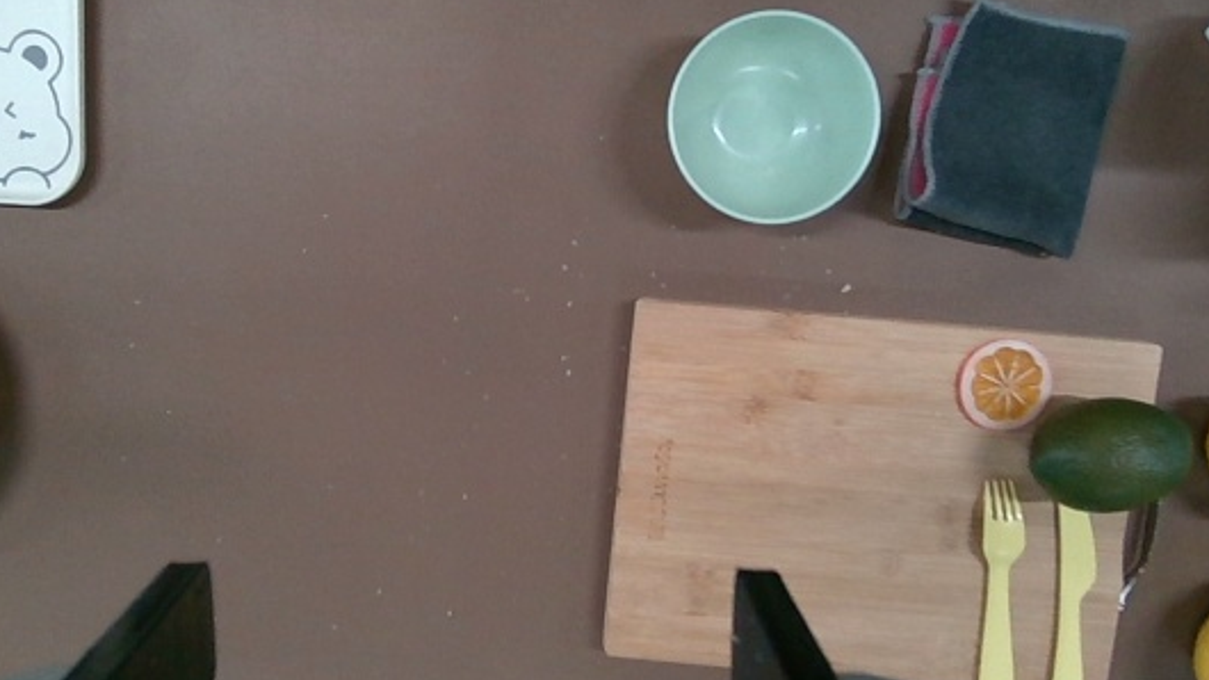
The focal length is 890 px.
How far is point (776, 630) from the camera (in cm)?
12.5
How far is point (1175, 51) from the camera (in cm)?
54.0
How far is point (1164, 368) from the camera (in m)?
0.559
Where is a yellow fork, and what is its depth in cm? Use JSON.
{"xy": [1002, 532], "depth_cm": 55.0}
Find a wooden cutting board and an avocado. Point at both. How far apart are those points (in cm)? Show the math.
Wooden cutting board: at (799, 446), depth: about 55.9 cm
Avocado: at (1105, 452), depth: about 49.7 cm
Offset in the image plane: about 15.7 cm
Depth offset = 55.9 - 49.7 = 6.2 cm
Straight-line distance = sqrt(offset in the image plane^2 + depth offset^2) = sqrt(15.7^2 + 6.2^2) = 16.9 cm
